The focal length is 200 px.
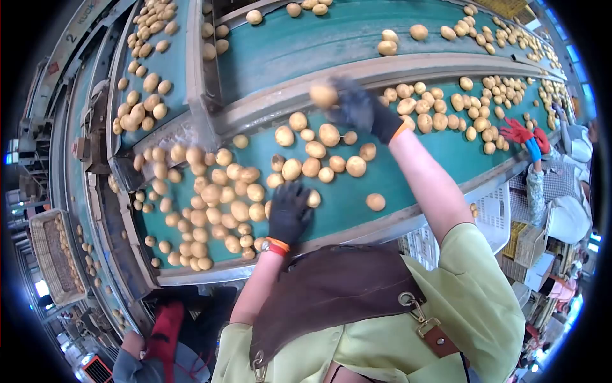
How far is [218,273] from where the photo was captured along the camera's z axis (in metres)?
0.584

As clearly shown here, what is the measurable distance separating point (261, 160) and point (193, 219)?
0.314 metres

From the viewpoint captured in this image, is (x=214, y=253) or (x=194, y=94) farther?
(x=214, y=253)

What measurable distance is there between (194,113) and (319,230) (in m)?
0.509

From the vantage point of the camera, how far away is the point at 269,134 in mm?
587

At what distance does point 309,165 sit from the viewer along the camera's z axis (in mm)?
546

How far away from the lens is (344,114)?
1.392 feet

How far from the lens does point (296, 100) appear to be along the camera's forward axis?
0.500 metres

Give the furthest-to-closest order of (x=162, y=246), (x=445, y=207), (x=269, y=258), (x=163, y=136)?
(x=162, y=246), (x=163, y=136), (x=269, y=258), (x=445, y=207)

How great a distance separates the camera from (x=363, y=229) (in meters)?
0.572

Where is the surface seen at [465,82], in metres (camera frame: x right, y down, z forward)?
(0.593, -0.385, 0.466)

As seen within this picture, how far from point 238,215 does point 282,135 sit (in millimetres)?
268

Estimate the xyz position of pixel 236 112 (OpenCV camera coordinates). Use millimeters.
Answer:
(-191, -204, 493)

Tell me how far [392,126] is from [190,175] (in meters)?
0.656

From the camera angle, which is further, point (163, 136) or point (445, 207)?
point (163, 136)

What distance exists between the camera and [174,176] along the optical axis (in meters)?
0.607

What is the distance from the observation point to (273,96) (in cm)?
48.5

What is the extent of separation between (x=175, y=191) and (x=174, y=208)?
7.2 centimetres

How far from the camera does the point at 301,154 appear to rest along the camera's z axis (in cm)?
60.2

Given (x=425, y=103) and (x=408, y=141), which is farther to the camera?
(x=425, y=103)

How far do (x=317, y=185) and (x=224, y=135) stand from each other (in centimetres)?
32.4

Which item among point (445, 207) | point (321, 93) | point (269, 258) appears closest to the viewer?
point (445, 207)

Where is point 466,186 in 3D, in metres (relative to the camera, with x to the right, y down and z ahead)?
(0.567, -0.001, 0.522)
